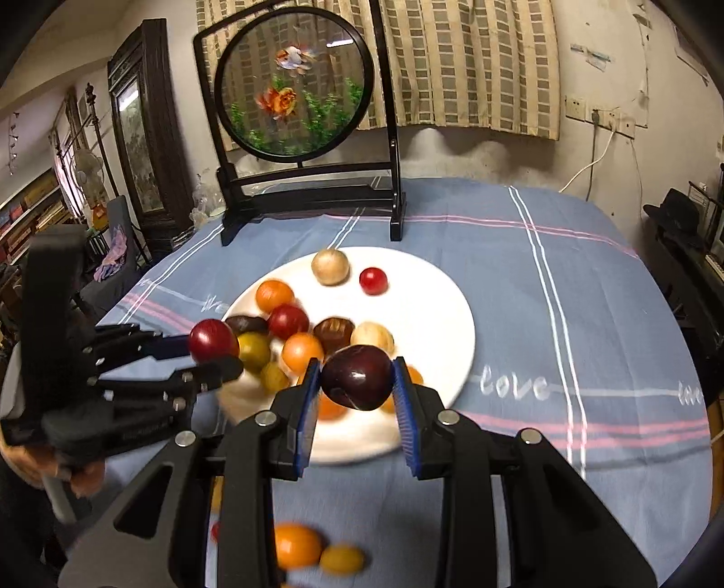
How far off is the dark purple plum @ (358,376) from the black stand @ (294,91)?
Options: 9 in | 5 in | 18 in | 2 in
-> 18 in
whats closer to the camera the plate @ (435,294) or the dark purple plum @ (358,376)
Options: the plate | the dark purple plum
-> the dark purple plum
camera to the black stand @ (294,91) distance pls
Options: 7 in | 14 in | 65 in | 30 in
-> 14 in
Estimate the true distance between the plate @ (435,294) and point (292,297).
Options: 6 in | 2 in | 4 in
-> 6 in
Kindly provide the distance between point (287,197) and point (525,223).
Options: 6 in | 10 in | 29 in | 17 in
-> 17 in
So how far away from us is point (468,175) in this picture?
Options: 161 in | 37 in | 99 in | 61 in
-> 37 in
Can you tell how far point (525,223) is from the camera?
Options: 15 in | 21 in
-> 15 in
